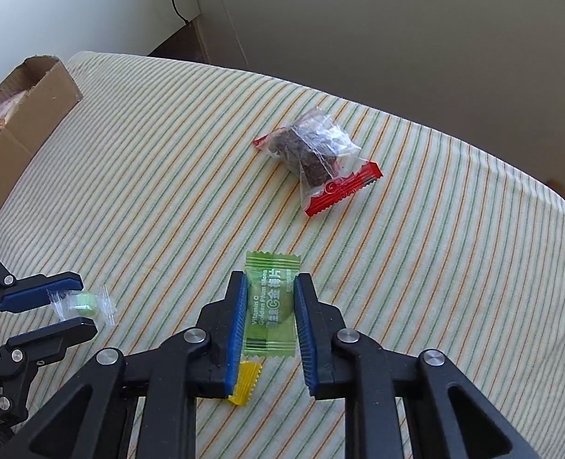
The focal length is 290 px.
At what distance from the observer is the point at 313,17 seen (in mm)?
421

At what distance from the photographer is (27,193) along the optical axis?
0.210 metres

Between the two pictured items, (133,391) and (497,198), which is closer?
(133,391)

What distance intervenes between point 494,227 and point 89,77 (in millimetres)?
470

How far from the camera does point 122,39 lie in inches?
16.04

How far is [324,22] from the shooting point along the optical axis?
42.2 centimetres

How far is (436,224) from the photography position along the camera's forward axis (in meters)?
0.174

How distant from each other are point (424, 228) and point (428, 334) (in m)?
0.068

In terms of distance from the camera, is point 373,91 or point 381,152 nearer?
point 381,152

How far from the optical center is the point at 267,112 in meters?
0.220

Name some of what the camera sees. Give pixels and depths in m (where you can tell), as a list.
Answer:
- red-ended wrapper [316, 153]: 0.166 m
- striped tablecloth [451, 264]: 0.163 m
- open cardboard box [10, 148]
- green plum-slice packet [269, 310]: 0.117 m

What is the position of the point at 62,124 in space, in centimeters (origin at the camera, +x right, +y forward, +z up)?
(-25.7, 24.4, 11.9)

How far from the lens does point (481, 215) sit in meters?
0.172

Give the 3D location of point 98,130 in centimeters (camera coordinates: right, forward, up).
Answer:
(-18.4, 23.0, 9.6)

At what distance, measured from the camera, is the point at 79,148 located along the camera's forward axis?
0.736 feet

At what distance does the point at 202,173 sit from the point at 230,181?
0.023m

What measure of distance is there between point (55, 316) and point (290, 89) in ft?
0.905

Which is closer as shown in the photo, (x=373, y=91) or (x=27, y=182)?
(x=27, y=182)
